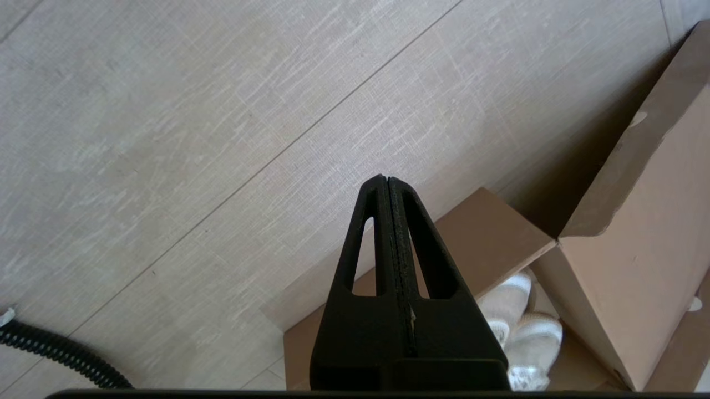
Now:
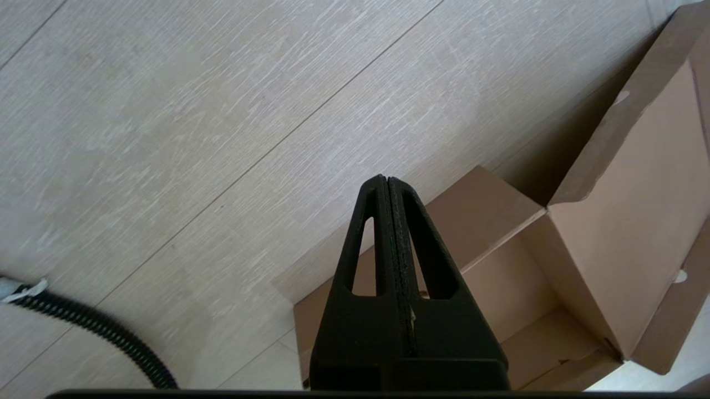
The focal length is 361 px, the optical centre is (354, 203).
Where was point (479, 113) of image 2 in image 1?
[483, 132]
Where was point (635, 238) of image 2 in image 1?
[650, 268]
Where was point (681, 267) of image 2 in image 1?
[695, 294]
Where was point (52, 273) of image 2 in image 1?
[20, 302]
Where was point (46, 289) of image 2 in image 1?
[14, 319]
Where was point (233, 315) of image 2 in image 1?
[219, 343]
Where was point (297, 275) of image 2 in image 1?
[288, 302]
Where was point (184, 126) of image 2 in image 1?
[164, 146]
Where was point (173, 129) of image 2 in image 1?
[153, 149]
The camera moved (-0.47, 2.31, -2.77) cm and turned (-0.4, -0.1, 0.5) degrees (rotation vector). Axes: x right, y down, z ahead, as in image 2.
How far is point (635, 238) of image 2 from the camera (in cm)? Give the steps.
In image 1: (650, 268)
Lens distortion: small
Without the rotation = (650, 268) rotated by (0.4, 0.1, -0.5) degrees = (651, 263)
Parallax in y = 263 − 238 = 25 px
Pixels from centre = 263 − 203 = 60 px
Depth = (focal length × move down − pixels from centre × move ahead) / parallax = (361 × 2.31 − 60 × (-2.77)) / 25 = (833.91 − (-166.2)) / 25 = 1000.11 / 25 = 40.0 cm
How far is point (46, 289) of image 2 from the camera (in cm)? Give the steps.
In image 1: (14, 319)
Lens distortion: small
Without the rotation = (14, 319) rotated by (0.4, 0.1, -0.5) degrees = (17, 319)
Parallax in y = 319 − 289 = 30 px
Pixels from centre = 319 − 203 = 116 px
Depth = (focal length × move down − pixels from centre × move ahead) / parallax = (361 × 2.31 − 116 × (-2.77)) / 30 = (833.91 − (-321.32)) / 30 = 1155.23 / 30 = 38.5 cm
